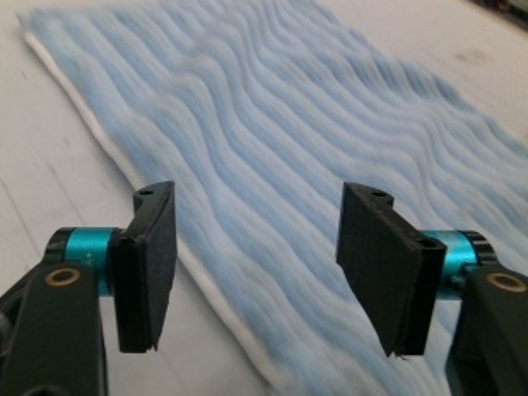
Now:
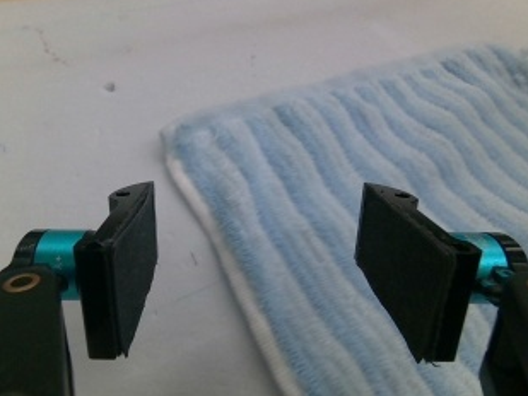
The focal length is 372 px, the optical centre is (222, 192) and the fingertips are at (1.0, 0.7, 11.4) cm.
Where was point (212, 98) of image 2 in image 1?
[60, 0]
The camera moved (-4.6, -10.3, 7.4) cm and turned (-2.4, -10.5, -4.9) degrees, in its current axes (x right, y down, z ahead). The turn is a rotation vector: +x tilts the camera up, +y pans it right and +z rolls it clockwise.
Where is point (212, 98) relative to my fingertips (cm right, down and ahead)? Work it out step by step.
Match in image 1: (60, 0)
Lens distortion: small
Corrected for the turn = (60, 0) rotated by (2.4, 10.5, 4.9) degrees = (150, -19)
Shift in y = -19 − 98 = -117 px
Pixels from centre = -19 − 192 = -211 px
Depth = (focal length × move down − pixels from centre × move ahead) ÷ shift = (372 × (-10.3) − (-211) × 7.4) ÷ (-117) = (-3831.6 − (-1561.4)) ÷ (-117) = -2270.2 ÷ (-117) = 19.4 cm
Right of the camera = (x − centre x) × depth ÷ focal length = (212 − 222) × 19.4 ÷ 372 = -0.5 cm
Down from the camera = (y − centre y) × depth ÷ focal length = (98 − 192) × 19.4 ÷ 372 = -4.9 cm
Offset = (right, down, depth) − fingertips = (-0.5, -4.9, 19.4) − (1.0, 0.7, 11.4) = (-1.5, -5.6, 8.0) cm
Between the fingers? no
